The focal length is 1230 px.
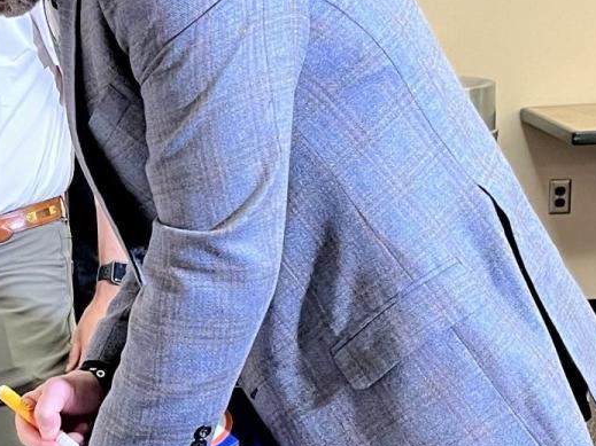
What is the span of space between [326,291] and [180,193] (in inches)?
7.2

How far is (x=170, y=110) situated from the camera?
3.20 feet

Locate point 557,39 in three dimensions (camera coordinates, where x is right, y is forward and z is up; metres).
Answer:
(0.86, 4.18, 0.61)

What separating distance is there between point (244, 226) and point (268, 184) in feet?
0.13

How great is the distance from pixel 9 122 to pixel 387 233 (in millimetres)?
971

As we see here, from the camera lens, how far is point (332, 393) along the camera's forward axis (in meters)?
1.14

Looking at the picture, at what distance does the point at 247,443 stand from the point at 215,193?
31 centimetres

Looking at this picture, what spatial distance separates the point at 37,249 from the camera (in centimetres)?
194

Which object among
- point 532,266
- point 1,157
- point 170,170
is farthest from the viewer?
point 1,157

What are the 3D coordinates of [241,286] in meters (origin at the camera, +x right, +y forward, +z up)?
(-0.05, 1.00, -0.05)

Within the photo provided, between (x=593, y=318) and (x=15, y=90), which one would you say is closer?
(x=593, y=318)

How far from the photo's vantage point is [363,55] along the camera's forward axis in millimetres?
1060

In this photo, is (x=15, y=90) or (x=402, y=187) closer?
(x=402, y=187)

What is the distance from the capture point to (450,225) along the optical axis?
3.64ft

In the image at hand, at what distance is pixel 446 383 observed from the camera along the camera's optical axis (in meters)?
1.11

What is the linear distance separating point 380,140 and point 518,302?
0.70 ft

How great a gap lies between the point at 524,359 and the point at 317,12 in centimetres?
37

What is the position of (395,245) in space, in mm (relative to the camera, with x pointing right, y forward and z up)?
(84, 1081, -20)

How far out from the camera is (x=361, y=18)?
41.6 inches

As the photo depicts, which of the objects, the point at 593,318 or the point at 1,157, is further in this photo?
the point at 1,157

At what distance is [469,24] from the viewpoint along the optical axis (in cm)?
414

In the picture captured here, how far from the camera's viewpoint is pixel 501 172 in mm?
1171

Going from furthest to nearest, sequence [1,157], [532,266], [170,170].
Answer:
[1,157], [532,266], [170,170]
